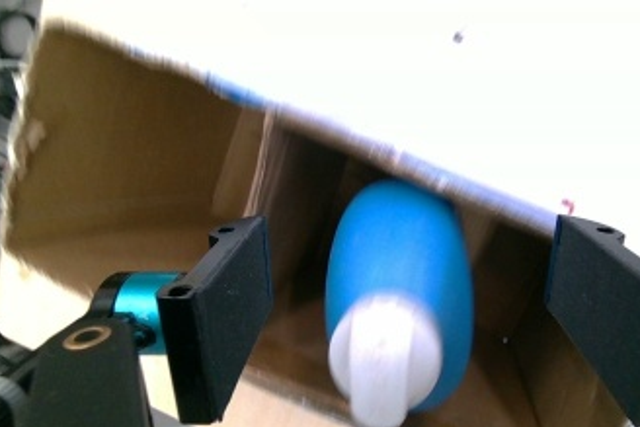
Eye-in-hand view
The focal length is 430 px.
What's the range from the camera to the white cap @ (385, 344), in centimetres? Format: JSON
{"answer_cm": 11.4}
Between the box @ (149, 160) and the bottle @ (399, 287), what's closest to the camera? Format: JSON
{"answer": "bottle"}
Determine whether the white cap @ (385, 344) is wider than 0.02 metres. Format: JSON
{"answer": true}
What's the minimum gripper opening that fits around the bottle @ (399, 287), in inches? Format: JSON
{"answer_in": 2.0}
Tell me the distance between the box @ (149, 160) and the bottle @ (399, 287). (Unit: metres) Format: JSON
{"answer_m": 0.188}
